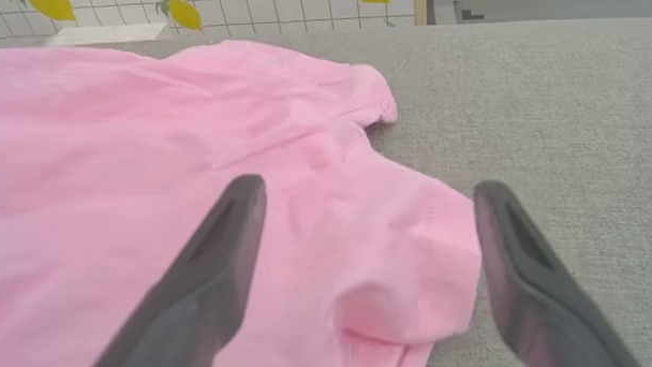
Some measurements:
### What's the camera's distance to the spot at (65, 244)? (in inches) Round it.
about 8 in

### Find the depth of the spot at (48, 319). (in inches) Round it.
about 7 in

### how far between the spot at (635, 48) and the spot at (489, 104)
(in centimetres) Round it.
about 12 cm

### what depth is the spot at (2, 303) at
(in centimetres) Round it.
about 18 cm

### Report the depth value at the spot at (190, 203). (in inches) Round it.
about 9 in

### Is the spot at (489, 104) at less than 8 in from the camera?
no

